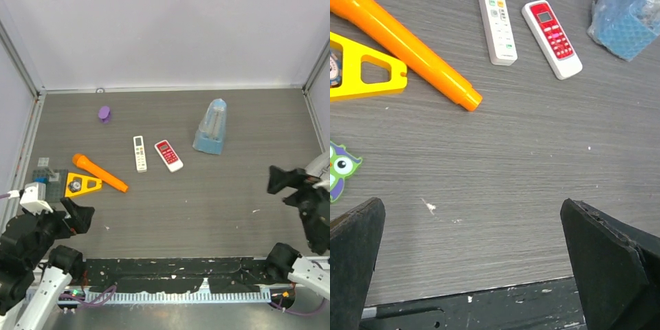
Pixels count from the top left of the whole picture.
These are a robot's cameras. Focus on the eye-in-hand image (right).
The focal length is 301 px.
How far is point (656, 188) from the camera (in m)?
0.534
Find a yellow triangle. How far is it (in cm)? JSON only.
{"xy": [344, 73], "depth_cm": 32.5}
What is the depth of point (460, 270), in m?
0.349
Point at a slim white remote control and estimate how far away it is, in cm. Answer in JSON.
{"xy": [497, 29], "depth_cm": 42.9}
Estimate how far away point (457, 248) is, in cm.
35.3
